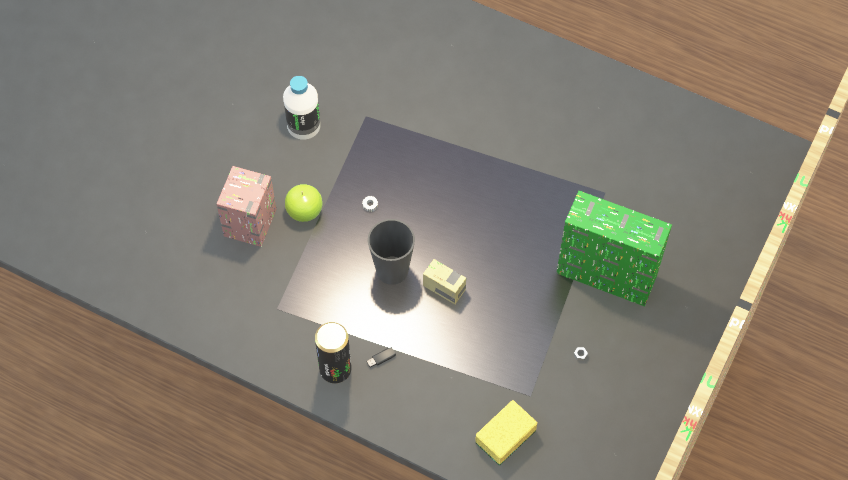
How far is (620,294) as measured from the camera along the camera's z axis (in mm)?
2658

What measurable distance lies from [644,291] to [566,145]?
33.9 cm

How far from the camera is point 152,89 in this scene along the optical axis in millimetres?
2862

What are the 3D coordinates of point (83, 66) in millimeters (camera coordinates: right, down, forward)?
(-623, -317, 2885)

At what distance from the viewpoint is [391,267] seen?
2.602 meters

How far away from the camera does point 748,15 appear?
399.1cm

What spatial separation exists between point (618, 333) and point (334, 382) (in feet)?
1.579

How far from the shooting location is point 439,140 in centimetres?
281.2

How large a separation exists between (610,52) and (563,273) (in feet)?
4.540

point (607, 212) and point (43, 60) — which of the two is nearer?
point (607, 212)

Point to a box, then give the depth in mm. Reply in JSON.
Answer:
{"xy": [246, 206], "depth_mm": 2617}

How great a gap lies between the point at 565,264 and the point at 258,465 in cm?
108.3

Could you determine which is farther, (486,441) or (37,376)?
(37,376)

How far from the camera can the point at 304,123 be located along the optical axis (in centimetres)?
276.6

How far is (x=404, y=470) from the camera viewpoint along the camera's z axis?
3.426 m

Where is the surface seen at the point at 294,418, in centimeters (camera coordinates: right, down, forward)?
(-28.6, 39.4, 348.2)

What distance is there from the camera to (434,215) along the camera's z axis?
2.741 m

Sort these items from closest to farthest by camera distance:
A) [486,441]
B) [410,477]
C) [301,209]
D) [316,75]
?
[486,441] < [301,209] < [316,75] < [410,477]

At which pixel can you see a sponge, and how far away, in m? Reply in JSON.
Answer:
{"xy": [506, 432], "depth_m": 2.517}
